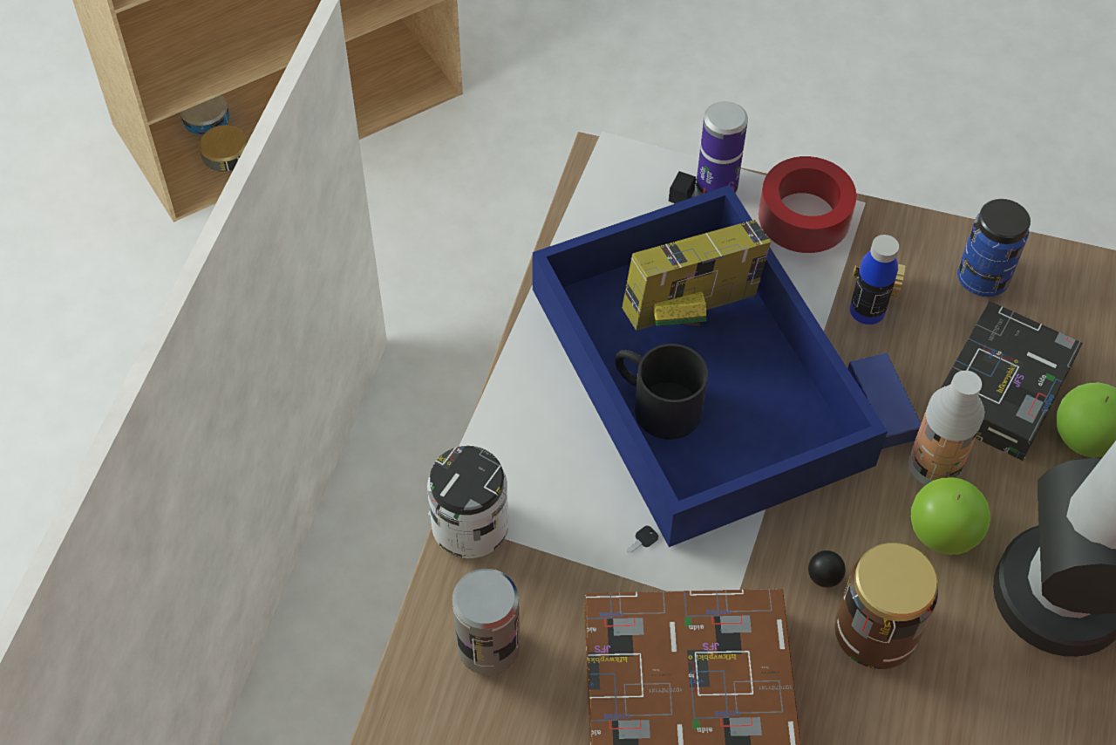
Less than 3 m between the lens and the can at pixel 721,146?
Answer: yes
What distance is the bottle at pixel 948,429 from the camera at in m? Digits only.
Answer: 1.74
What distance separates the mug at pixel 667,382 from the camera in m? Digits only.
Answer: 1.91
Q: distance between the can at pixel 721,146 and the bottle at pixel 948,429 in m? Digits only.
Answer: 0.46
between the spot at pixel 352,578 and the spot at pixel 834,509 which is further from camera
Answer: spot at pixel 352,578
